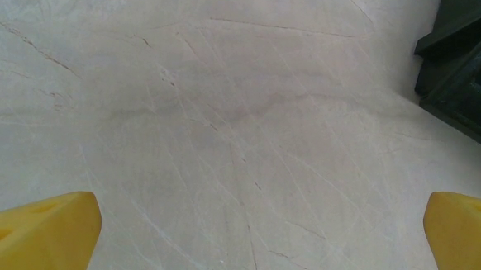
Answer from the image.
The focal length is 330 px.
* **distance from camera to the black container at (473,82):** 0.18 m
* **side offset from the jaws to the black container:** 0.12 m right
